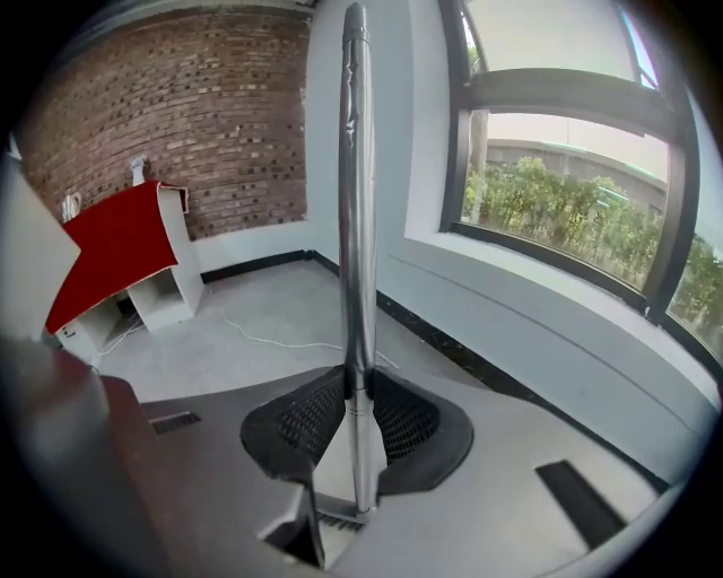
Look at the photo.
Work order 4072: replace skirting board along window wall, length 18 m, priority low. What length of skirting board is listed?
The work order lists a length of 18 m.
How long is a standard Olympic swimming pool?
50 metres.
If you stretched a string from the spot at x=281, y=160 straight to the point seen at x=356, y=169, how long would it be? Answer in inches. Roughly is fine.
58
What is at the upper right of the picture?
It is a dark-framed window with green bushes visible outside.
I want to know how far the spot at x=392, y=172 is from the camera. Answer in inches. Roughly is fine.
22
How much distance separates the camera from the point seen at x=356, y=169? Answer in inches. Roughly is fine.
3
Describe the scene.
A fisheye view shows a room with a grey floor, a brick wall and a large window looking out on greenery. A shiny metal pole stands upright in the middle, with black mesh-like parts near its base. A white cabinet with a red top sits on the left, and a white cable lies on the floor.
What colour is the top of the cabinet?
Deep red.
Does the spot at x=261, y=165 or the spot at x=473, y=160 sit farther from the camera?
spot at x=261, y=165
